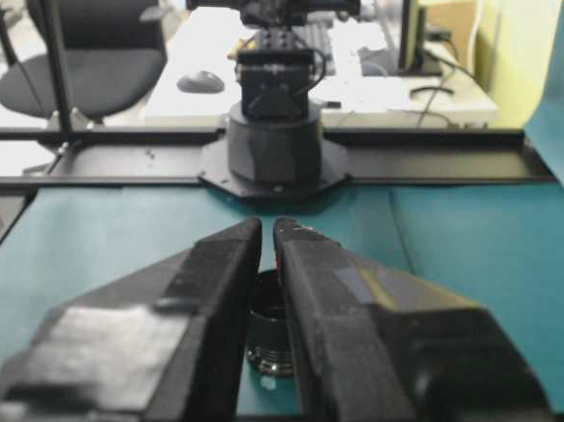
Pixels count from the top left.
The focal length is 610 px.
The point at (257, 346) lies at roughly 49.6 cm from the camera.
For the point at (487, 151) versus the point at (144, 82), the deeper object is the point at (144, 82).
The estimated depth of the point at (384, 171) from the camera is 90.5 cm.
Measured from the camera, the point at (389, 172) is 90.1 cm away.
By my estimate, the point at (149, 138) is 101.0 cm from the camera.
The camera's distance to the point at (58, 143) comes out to 102.4 cm.
